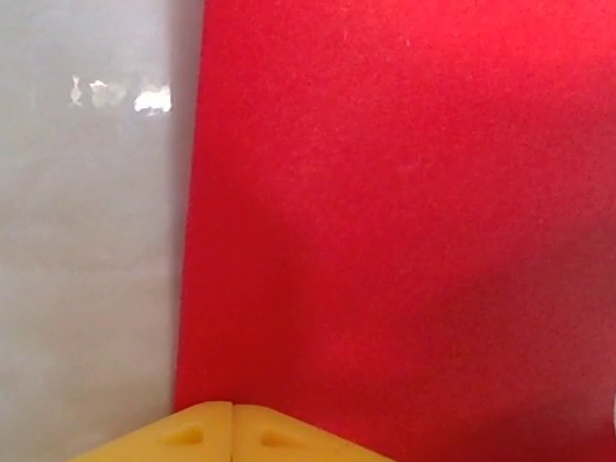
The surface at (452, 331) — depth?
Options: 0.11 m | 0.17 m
0.11 m
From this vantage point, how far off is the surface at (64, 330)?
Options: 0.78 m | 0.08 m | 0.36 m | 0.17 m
0.08 m
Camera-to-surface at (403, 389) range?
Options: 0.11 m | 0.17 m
0.11 m
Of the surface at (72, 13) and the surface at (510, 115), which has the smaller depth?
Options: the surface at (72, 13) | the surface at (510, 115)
the surface at (72, 13)
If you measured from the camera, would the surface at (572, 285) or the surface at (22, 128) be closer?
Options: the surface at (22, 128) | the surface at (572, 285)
the surface at (22, 128)
